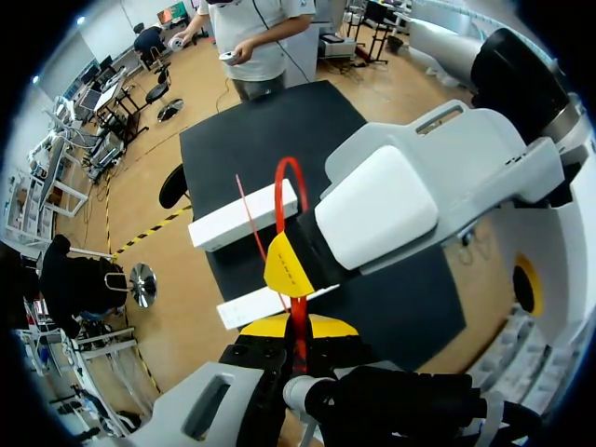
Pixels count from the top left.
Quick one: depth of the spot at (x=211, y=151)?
~60.5 centimeters

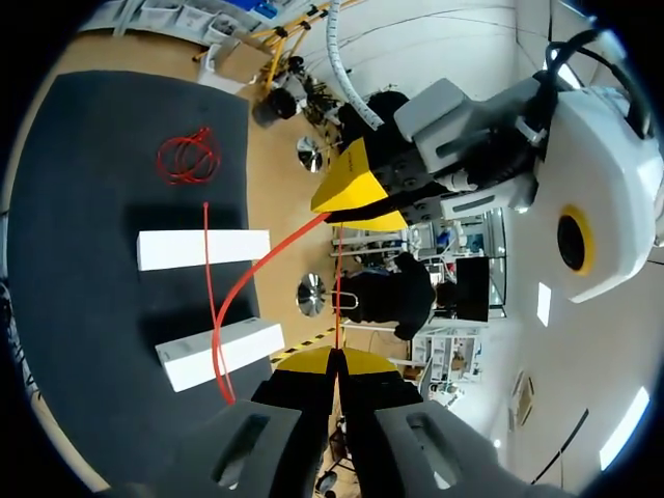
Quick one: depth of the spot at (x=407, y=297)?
~137.5 centimeters

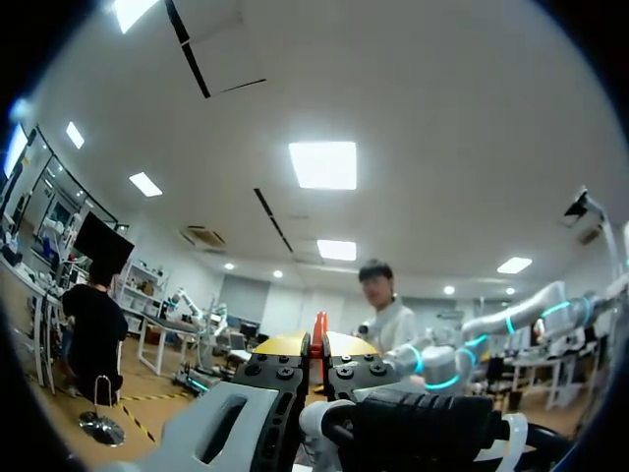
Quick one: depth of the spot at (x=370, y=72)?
~103.4 centimeters

